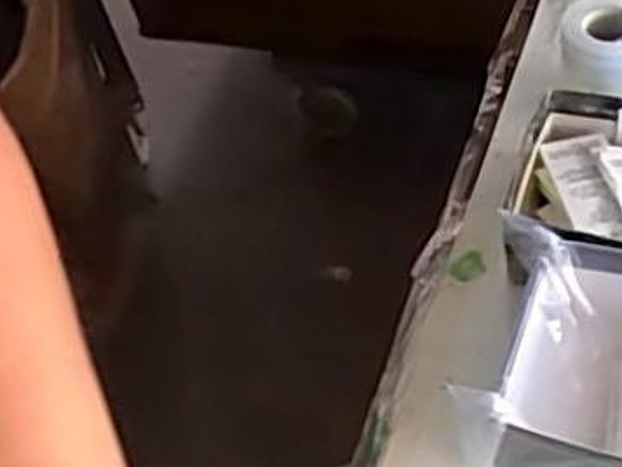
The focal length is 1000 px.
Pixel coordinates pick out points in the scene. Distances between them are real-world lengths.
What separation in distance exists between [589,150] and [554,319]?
0.419ft

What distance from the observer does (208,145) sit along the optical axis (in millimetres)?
1773

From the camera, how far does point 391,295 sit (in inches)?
69.72

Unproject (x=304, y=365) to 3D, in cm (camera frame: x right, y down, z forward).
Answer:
(-0.6, 23.1, 181.9)

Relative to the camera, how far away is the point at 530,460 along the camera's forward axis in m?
0.447

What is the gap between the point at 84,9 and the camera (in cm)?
148.1

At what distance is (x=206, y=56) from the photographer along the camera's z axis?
5.624 feet

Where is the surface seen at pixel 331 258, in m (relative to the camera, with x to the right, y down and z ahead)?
(0.041, 0.044, 1.788)

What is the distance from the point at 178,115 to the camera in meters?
1.764

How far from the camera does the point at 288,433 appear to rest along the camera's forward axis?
181.7cm

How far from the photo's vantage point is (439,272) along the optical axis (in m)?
0.575

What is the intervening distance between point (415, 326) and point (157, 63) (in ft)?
4.095

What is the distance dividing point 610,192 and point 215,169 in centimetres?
129.5

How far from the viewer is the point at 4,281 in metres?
0.401

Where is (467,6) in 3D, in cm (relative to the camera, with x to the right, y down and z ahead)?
(22.1, -32.4, 139.4)
